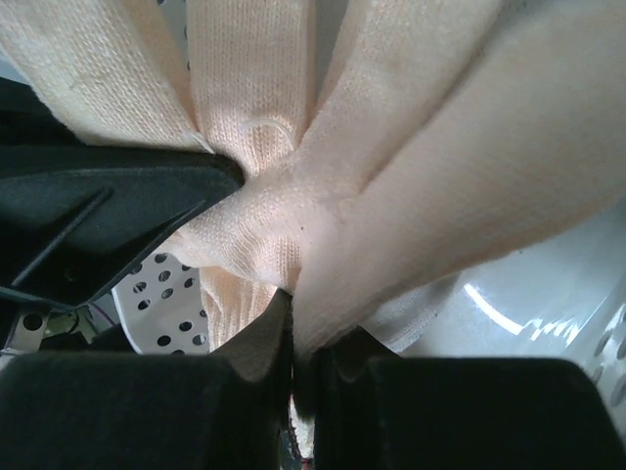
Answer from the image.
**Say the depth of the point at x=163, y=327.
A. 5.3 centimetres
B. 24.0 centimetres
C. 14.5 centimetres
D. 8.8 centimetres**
B.

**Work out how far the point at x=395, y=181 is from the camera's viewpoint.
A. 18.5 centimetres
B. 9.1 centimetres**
B.

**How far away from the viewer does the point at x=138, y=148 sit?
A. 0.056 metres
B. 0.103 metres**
B.

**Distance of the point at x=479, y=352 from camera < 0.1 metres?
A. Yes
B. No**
B.

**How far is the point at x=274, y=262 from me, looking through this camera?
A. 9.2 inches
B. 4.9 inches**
B.

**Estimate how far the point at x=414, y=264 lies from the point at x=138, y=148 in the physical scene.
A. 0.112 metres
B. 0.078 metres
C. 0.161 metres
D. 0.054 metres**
B.

